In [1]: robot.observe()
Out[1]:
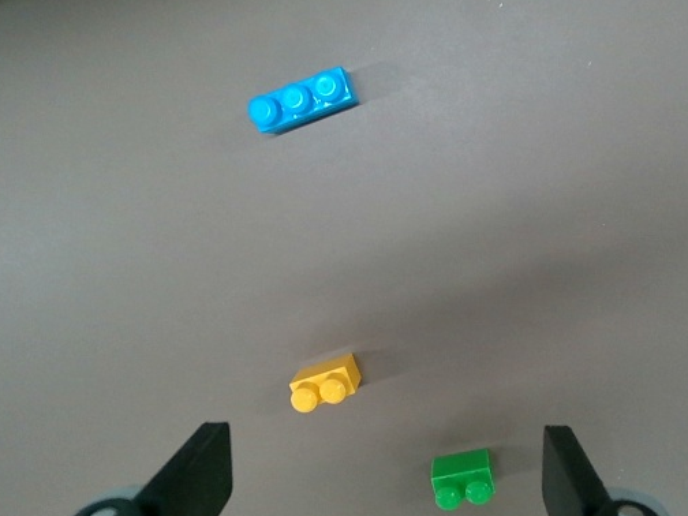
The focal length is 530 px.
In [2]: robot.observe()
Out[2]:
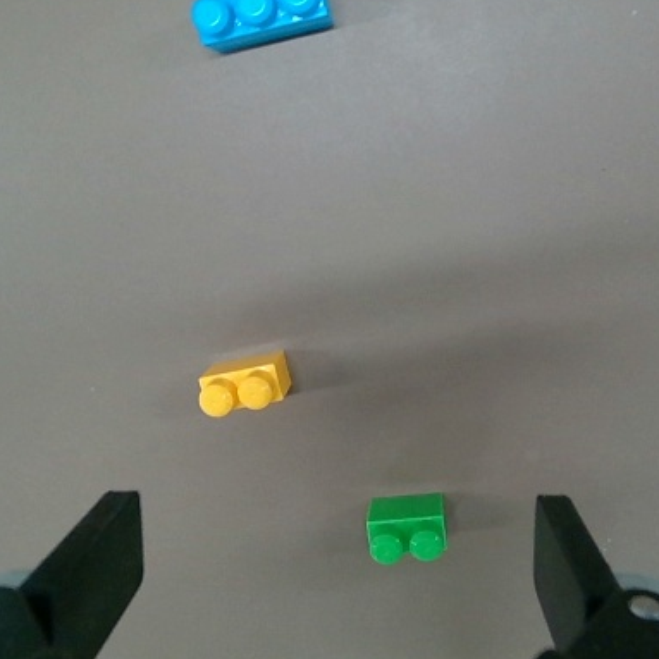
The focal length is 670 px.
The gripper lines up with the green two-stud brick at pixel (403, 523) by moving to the right.
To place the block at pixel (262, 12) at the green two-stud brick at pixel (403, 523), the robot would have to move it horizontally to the right in the image.
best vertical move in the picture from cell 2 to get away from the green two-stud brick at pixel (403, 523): up
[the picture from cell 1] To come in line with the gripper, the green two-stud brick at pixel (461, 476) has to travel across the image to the left.
